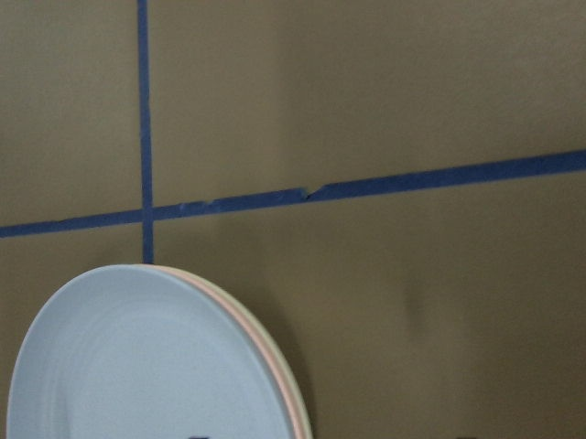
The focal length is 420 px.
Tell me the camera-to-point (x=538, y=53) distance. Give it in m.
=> 0.217
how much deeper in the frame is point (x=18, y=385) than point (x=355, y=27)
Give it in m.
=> 0.047
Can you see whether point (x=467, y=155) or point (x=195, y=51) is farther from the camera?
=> point (x=195, y=51)
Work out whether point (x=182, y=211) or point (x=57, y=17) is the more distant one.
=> point (x=57, y=17)
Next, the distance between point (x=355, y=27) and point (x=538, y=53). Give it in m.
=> 0.103
